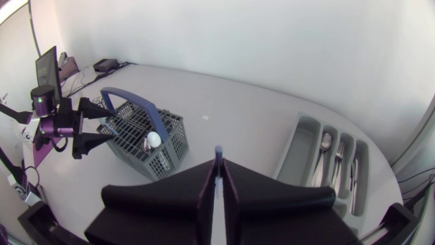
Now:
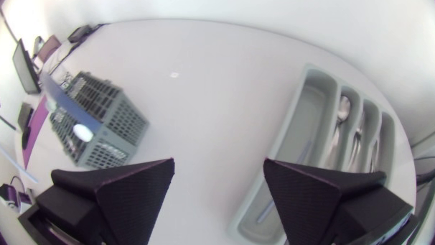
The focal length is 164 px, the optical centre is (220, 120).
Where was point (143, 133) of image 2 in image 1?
[185, 153]
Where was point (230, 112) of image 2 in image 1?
[248, 145]
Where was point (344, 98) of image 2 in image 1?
[326, 134]
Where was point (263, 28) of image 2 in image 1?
[268, 87]
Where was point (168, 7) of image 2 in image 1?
[195, 62]
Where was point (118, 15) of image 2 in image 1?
[147, 59]
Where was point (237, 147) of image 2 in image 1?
[254, 166]
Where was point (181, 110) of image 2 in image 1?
[213, 141]
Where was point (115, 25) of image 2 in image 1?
[143, 67]
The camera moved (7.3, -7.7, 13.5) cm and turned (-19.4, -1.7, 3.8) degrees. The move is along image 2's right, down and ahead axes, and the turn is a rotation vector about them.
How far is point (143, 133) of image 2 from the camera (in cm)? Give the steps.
In image 1: (185, 153)
Lens distortion: too large to triangulate
Depth by eye ≈ 31.0 cm
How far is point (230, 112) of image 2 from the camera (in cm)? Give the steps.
In image 1: (248, 145)
Lens distortion: small
With the camera's turn undone = (248, 145) rotated by (19.4, 1.7, -3.8) degrees = (253, 87)
Shift in y = 87 − 112 = -25 px
Pixels from centre = 87 − 120 = -33 px
Depth = (focal length × move down − pixels from centre × move ahead) / shift = (164 × (-7.7) − (-33) × 13.5) / (-25) = (-1262.8 − (-445.5)) / (-25) = -817.3 / (-25) = 32.7 cm
